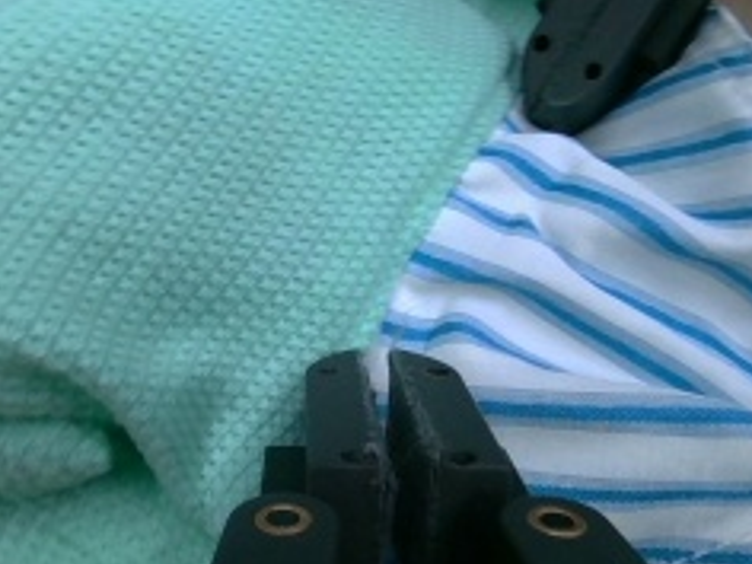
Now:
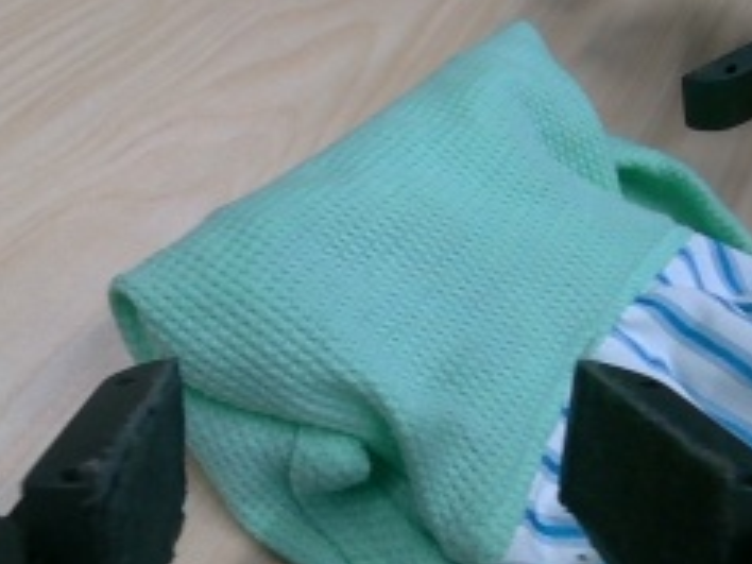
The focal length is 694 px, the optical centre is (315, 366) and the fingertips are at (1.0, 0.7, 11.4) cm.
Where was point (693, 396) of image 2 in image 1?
[565, 266]
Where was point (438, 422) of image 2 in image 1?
[185, 383]
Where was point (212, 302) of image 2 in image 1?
out of view
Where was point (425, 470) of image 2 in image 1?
[173, 457]
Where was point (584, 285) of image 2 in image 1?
[409, 138]
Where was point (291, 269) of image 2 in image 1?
out of view
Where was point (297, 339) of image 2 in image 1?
out of view
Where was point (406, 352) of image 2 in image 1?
[135, 278]
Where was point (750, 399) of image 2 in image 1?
[640, 258]
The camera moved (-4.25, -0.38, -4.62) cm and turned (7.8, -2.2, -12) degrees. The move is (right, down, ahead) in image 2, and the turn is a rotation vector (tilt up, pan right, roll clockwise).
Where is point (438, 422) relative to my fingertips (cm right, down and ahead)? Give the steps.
Match in image 1: (185, 383)
Lens distortion: small
Without the rotation = (185, 383) rotated by (-7.8, 2.2, 12) degrees = (201, 452)
Parallax in x = 201 − 438 = -237 px
Pixels from centre = 201 − 315 = -114 px
Depth = (focal length × move right − pixels from centre × move ahead) / parallax = (694 × (-4.25) − (-114) × (-4.62)) / (-237) = (-2949.5 − 526.68) / (-237) = -3476.18 / (-237) = 14.7 cm
Right of the camera = (x − centre x) × depth / focal length = (438 − 315) × 14.7 / 694 = 2.6 cm
Down from the camera = (y − centre y) × depth / focal length = (422 − 366) × 14.7 / 694 = 1.2 cm
From the fingertips = (right, down, depth) − fingertips = (2.6, 1.2, 14.7) − (1.0, 0.7, 11.4) = (1.6, 0.5, 3.3) cm
Would closing now pinch that exact spot? no
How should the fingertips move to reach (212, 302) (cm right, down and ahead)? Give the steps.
Match in image 1: out of view, so can't triangulate
Depth ≈ 13.8 cm
Right of the camera = (x − centre x) × depth / focal length = (212 − 315) × 13.8 / 694 = -2.0 cm
Down from the camera = (y − centre y) × depth / focal length = (302 − 366) × 13.8 / 694 = -1.3 cm
From the fingertips = (right, down, depth) − fingertips = (-2.0, -1.3, 13.8) − (1.0, 0.7, 11.4) = (-3.0, -2.0, 2.4) cm
Would closing now pinch that exact spot? no
